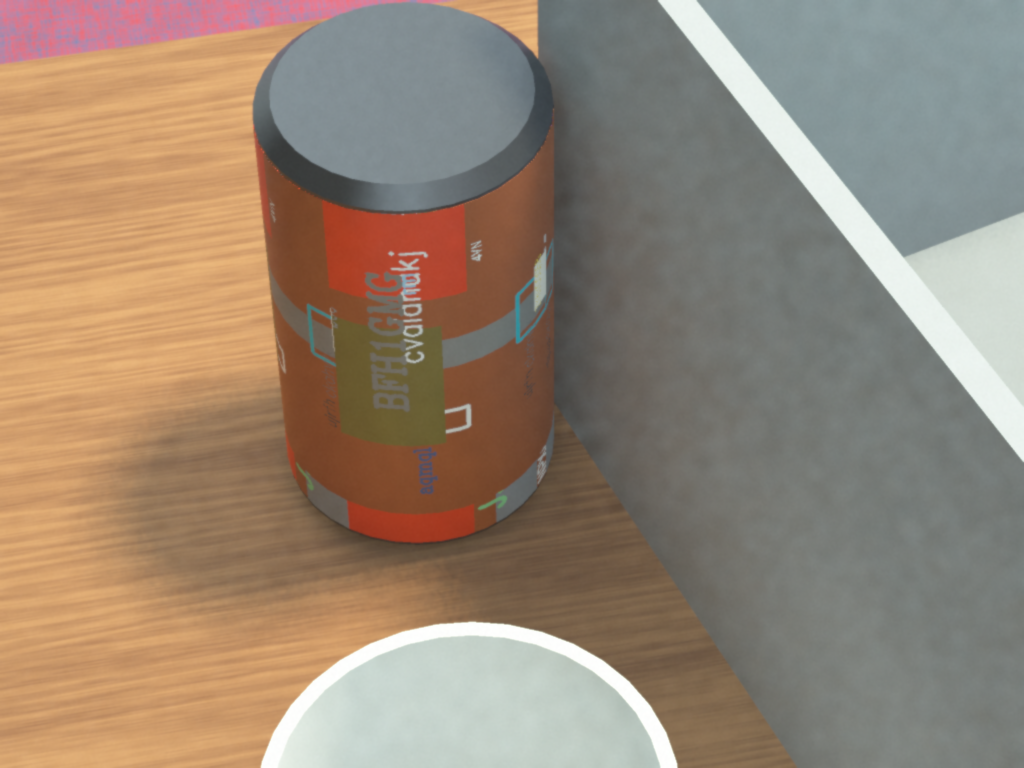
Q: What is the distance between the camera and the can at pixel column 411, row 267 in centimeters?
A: about 63.9 cm
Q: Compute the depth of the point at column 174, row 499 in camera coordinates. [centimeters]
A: about 72.6 cm
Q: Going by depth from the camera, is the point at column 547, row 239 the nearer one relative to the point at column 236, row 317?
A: yep
